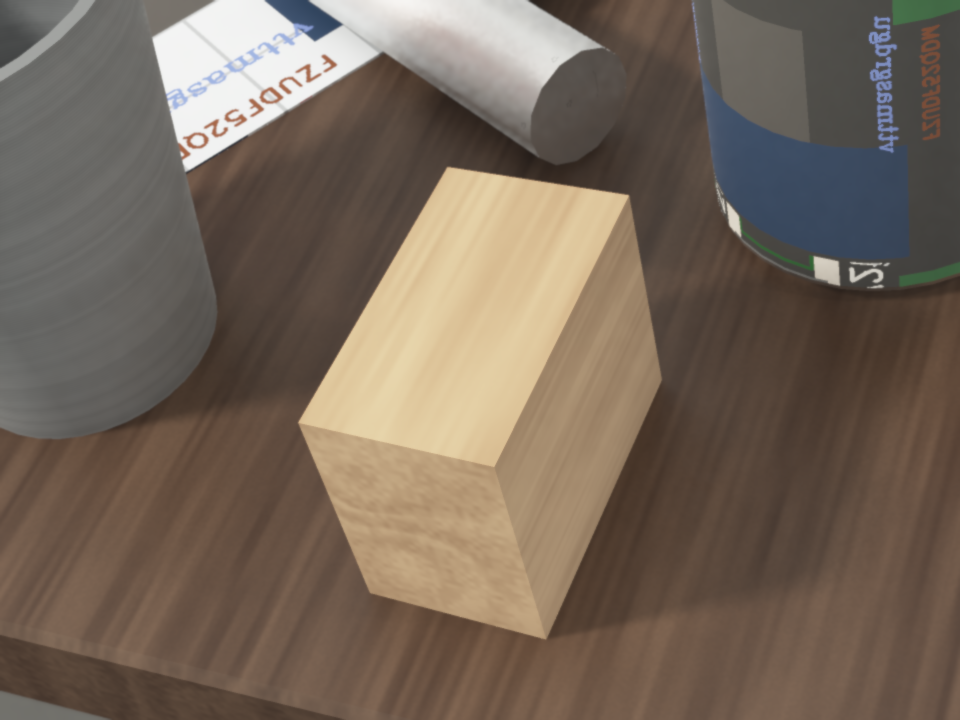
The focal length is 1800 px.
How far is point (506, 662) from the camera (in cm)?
30.8
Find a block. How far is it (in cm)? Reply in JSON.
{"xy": [489, 398], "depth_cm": 28.3}
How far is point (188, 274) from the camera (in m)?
0.35
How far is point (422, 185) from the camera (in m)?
0.39
